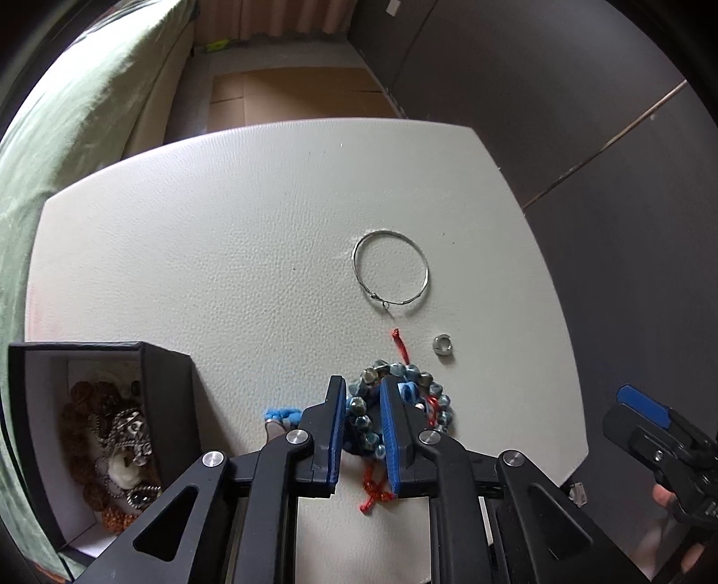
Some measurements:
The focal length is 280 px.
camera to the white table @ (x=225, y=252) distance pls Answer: approx. 14.4 cm
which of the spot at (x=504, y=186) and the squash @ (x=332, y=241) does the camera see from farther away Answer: not in view
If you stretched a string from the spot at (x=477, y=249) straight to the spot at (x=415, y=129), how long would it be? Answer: approx. 12.7 cm
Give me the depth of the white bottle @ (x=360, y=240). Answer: not visible
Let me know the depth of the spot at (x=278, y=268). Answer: approx. 15.0 cm
